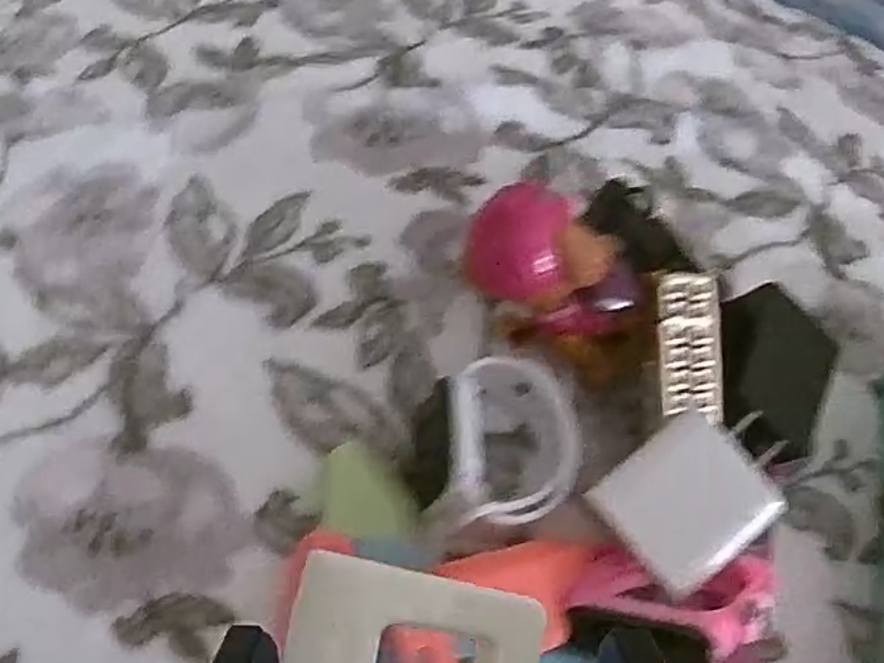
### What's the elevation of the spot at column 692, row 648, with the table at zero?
3.5 cm

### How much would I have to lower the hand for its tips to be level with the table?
9.9 cm

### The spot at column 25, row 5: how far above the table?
0.0 cm

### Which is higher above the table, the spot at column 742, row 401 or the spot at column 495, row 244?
the spot at column 495, row 244

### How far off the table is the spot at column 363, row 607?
13.5 cm

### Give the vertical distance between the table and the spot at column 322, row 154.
0.0 cm

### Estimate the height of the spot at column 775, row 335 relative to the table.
3.2 cm

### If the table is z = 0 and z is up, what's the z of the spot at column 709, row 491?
4.2 cm

